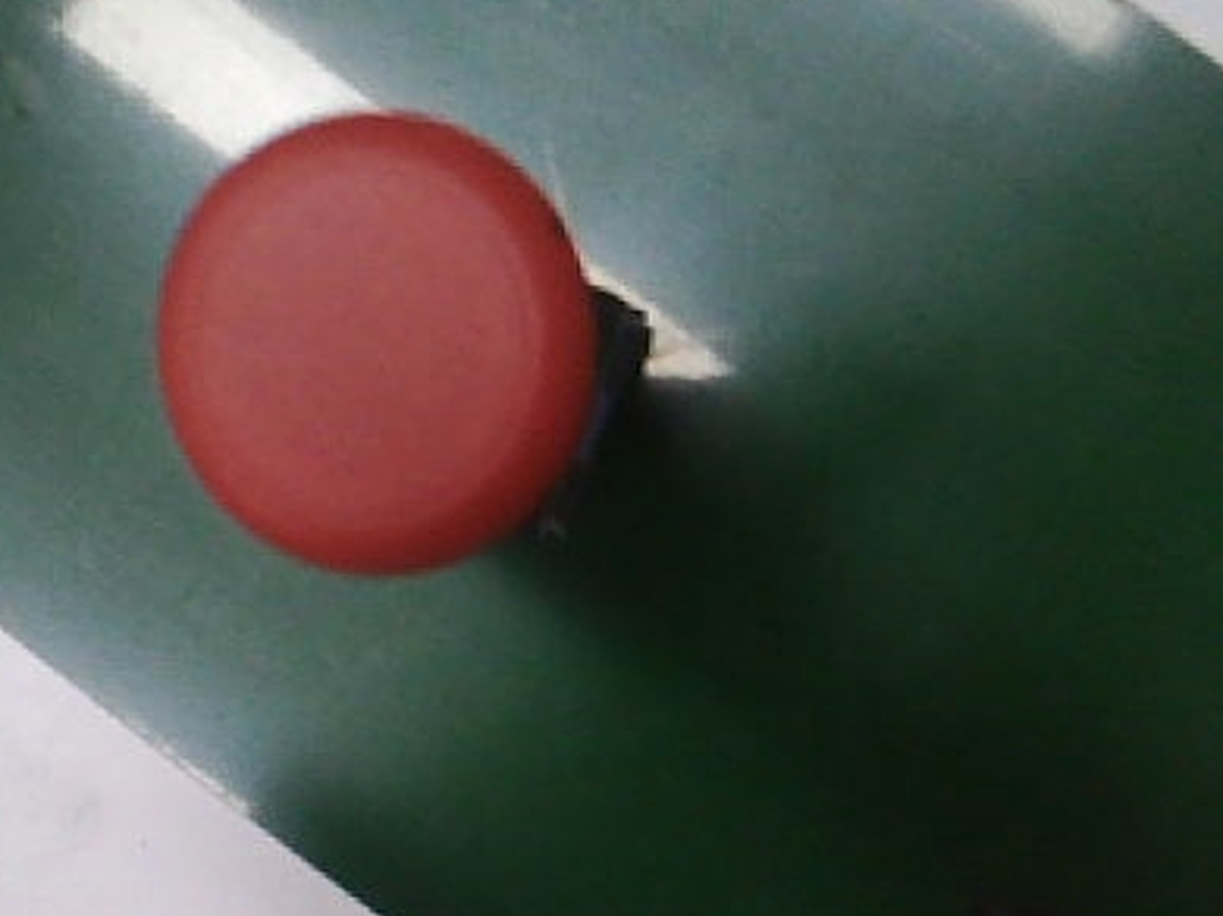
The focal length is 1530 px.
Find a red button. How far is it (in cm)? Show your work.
Position in the image: (374, 287)
Edge pixels: (377, 114), (377, 569)
Span in pixels = 569 − 114 = 455 px
Real span ≈ 2.7 cm
Distance = focal length × real span / span in pixels = 1530 × 2.7 / 455 = 9.1 cm
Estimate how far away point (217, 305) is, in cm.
9.3
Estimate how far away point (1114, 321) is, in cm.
18.4
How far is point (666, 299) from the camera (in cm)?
19.2
